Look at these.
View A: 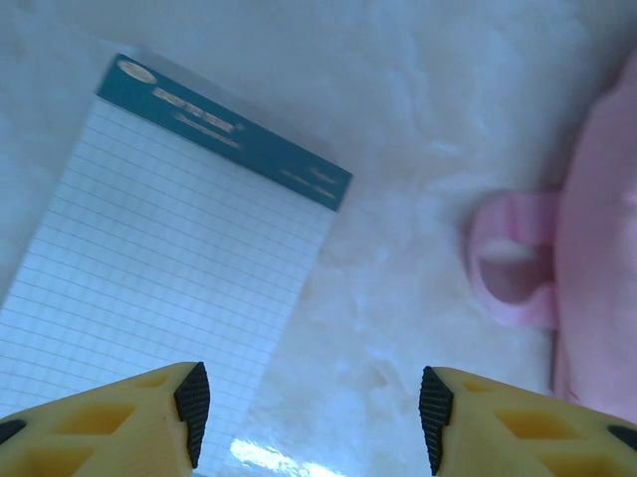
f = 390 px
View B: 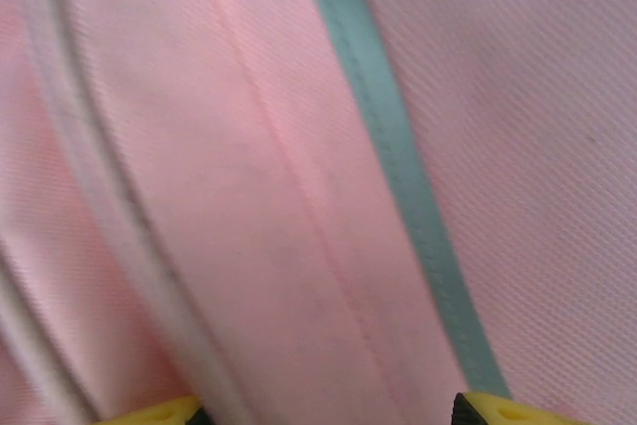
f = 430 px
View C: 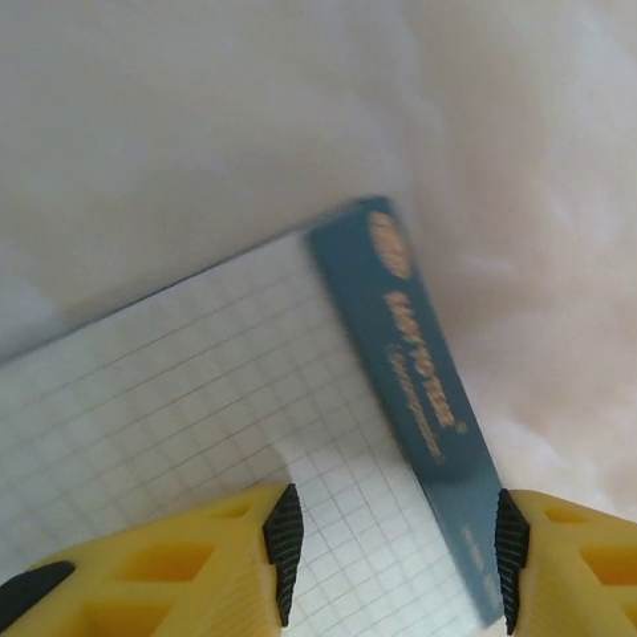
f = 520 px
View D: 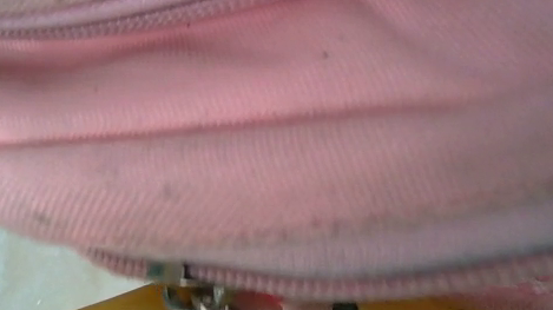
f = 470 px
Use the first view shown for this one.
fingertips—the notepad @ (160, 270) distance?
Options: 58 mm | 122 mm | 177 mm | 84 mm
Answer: 84 mm
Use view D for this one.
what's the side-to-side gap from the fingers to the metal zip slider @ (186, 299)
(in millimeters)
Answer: left by 15 mm
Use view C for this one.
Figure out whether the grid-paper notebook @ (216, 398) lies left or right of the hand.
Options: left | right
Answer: left
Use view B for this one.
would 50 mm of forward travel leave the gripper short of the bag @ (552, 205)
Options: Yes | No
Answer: No
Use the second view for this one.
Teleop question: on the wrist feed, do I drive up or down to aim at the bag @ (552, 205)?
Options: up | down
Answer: up
